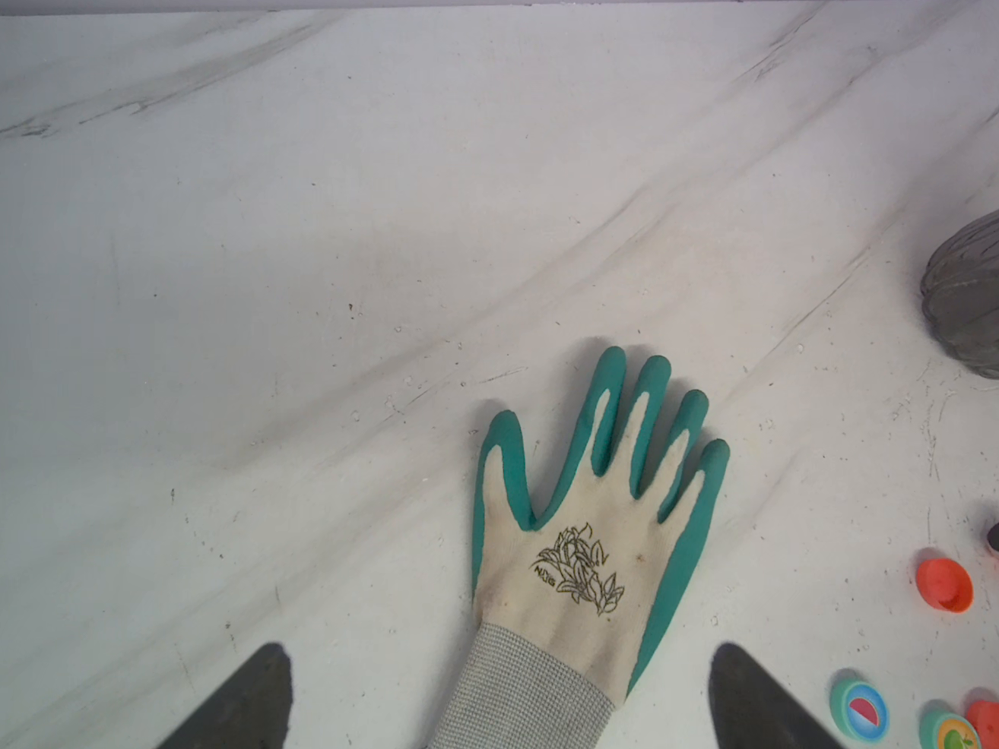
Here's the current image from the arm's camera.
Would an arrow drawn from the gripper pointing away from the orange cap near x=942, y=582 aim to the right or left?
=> Left
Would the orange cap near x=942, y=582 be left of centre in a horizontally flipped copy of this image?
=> Yes
